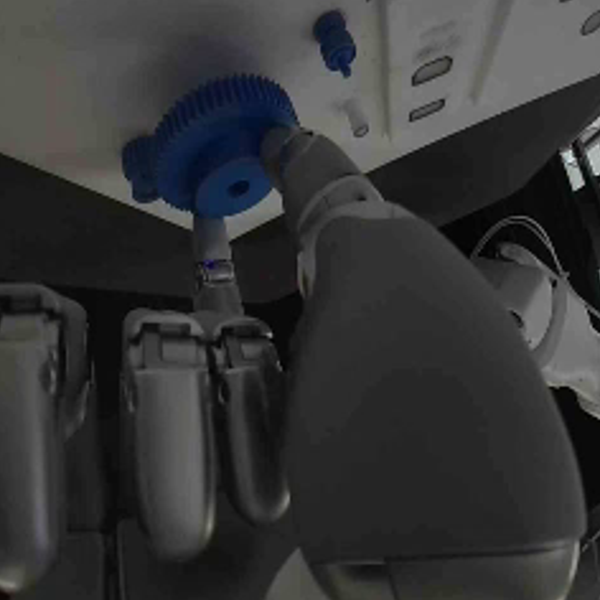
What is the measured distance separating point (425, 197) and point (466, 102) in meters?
0.207

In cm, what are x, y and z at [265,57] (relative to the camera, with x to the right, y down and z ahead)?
(-1.4, -8.0, 12.4)

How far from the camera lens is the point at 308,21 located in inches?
4.50

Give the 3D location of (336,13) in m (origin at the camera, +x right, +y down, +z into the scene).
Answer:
(0.015, -0.089, 0.113)

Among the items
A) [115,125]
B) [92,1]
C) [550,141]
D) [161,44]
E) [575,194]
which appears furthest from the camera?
[575,194]

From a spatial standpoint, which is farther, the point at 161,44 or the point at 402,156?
the point at 402,156

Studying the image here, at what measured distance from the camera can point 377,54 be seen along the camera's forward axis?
0.466 ft

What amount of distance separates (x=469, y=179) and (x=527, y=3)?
12.07 inches

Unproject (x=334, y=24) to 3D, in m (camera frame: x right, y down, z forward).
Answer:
(0.014, -0.085, 0.114)

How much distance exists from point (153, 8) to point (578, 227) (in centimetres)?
162.8

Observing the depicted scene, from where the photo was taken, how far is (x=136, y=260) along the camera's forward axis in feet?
0.904

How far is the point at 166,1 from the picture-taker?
0.086 m

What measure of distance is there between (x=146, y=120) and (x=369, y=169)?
0.617ft

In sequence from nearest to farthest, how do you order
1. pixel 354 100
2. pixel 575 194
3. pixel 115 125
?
1. pixel 115 125
2. pixel 354 100
3. pixel 575 194

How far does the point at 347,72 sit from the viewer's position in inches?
4.65

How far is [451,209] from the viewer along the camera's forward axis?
1.753ft

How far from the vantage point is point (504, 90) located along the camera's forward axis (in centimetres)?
20.0

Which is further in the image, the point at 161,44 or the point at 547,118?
the point at 547,118

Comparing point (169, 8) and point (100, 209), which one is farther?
point (100, 209)

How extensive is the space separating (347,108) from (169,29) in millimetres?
110

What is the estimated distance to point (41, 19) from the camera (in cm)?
7.0

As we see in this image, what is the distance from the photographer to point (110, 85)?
0.106 m

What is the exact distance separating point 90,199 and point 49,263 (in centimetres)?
8.6
